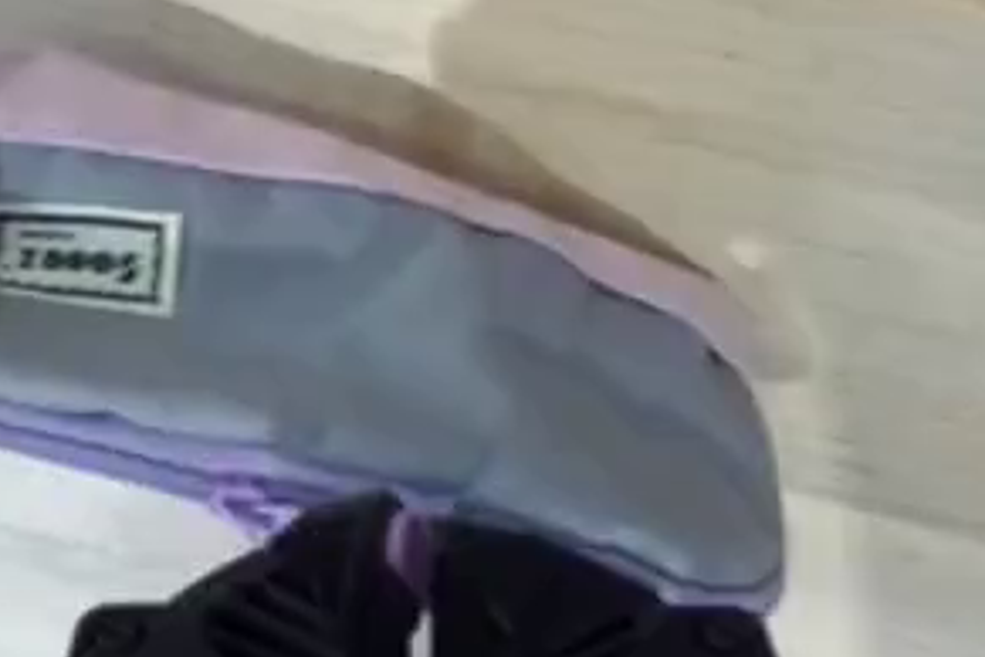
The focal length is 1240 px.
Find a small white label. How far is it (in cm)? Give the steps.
Location: (79, 252)
Endpoints: (72, 304), (86, 207)
Size in pixels = sqrt((86 - 72)^2 + (304 - 207)^2) = 98 px
True size: about 2.0 cm
Depth = focal length * true size / size in pixels = 1240 * 2.0 / 98 = 25.3 cm
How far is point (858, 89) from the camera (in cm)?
27.1
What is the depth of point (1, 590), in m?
0.423
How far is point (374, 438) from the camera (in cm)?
23.2
